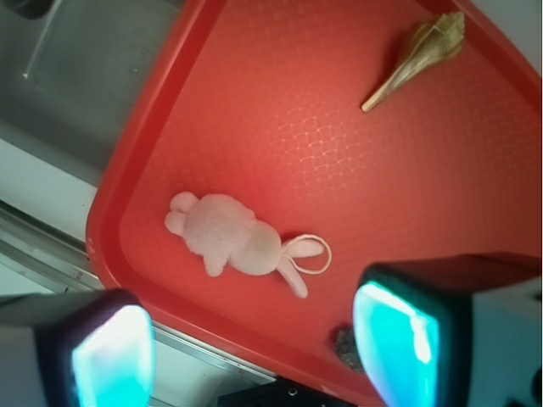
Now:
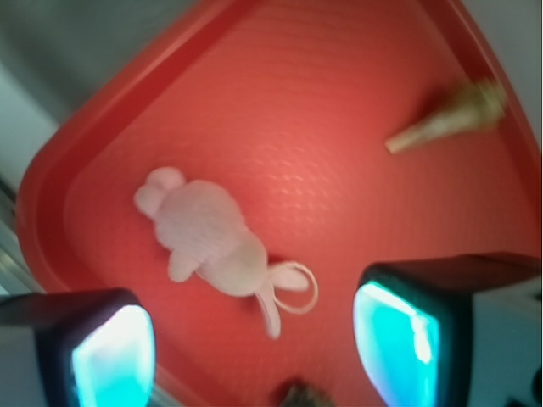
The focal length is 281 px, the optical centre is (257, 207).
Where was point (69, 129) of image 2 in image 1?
[102, 190]
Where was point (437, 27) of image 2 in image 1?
out of view
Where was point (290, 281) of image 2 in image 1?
[306, 249]
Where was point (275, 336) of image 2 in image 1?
[304, 296]
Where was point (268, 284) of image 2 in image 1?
[286, 258]
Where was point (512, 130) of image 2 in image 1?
[487, 43]
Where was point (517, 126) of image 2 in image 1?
[491, 38]
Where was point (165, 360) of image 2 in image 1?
[230, 334]
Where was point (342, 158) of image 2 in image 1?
[321, 132]
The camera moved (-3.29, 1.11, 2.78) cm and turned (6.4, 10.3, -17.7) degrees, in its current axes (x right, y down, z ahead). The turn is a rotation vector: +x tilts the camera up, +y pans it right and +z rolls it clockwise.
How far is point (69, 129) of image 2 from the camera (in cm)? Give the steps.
Same point in image 1: (102, 190)
Lens distortion: too large to triangulate
Depth by eye ≈ 13.1 cm
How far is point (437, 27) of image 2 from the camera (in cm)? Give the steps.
Same point in image 1: out of view, so can't triangulate
Depth by eye ≈ 16.8 cm
